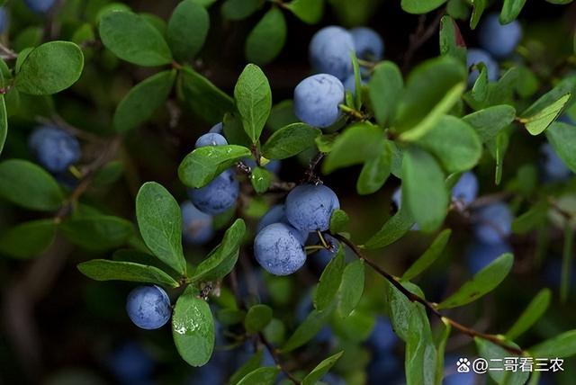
Give me the depth of the spot at (420, 210).
=> approximately 18.9 cm
Give the depth of the blueberry seen at (279, 249) relative to the camera.
=> approximately 22.2 cm
Estimate depth: the light blue berry seen at (332, 51).
=> approximately 25.5 cm
Work out which of the stem seen at (426, 302) and the spot at (399, 115) is closer to the camera.
=> the spot at (399, 115)
How far is the green leaf seen at (124, 272) from where the picture was taken?
=> approximately 21.6 cm
The spot at (303, 216) is how far from the stem seen at (426, 302)?
=> approximately 3.0 cm
Please compare the spot at (303, 216) and the spot at (445, 275) and say which is nearer to the camera.
=> the spot at (303, 216)
So how far is the blueberry seen at (279, 249) from the light blue berry seen at (332, 51)?
=> approximately 5.3 cm
